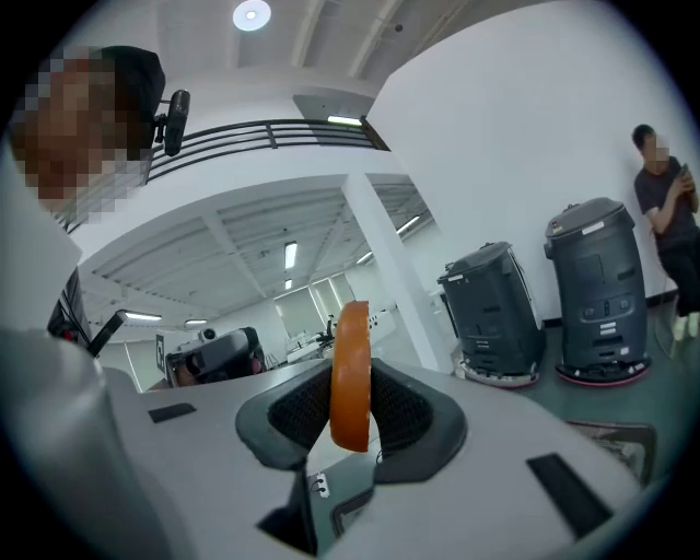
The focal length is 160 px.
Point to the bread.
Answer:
(351, 349)

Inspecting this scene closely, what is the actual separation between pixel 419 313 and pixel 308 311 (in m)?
5.168

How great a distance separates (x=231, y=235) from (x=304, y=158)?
4.706 feet

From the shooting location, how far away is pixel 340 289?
642.9 cm

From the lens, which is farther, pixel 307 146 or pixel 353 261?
pixel 353 261

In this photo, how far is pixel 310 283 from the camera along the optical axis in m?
6.151

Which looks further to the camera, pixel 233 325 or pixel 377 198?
pixel 233 325

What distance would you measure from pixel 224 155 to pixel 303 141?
0.967 meters

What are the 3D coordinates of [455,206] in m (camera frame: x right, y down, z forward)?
(1.187, -0.843, 1.613)

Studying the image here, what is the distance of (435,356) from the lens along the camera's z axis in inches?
56.01

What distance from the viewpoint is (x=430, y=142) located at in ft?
4.936

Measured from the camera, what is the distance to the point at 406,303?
5.013 feet

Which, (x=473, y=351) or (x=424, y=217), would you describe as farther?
(x=424, y=217)

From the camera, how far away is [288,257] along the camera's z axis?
9.481 feet

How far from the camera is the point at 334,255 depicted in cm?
503.8

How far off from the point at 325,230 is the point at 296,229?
677 mm

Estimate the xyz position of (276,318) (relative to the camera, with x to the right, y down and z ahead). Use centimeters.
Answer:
(-274.0, 141.2, 573.2)

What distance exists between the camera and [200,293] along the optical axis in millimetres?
2945
